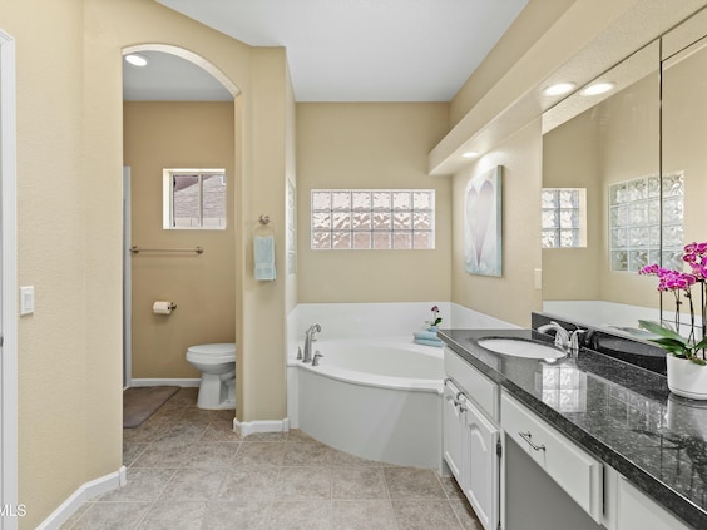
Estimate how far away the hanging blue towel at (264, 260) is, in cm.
253.1
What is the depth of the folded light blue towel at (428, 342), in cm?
318.6
